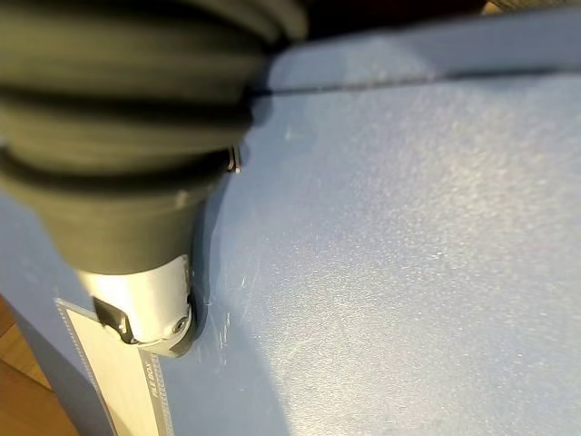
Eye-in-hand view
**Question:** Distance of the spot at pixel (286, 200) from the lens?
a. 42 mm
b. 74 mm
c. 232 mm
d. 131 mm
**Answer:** b. 74 mm

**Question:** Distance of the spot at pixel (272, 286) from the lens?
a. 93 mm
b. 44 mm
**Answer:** a. 93 mm

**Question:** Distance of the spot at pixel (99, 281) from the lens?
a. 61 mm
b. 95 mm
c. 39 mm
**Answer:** b. 95 mm

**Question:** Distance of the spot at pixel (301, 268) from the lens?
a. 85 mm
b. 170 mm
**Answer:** a. 85 mm

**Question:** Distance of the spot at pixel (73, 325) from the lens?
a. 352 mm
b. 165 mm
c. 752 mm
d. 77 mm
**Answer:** b. 165 mm

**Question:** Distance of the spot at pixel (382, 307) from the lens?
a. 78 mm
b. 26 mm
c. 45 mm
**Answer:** a. 78 mm

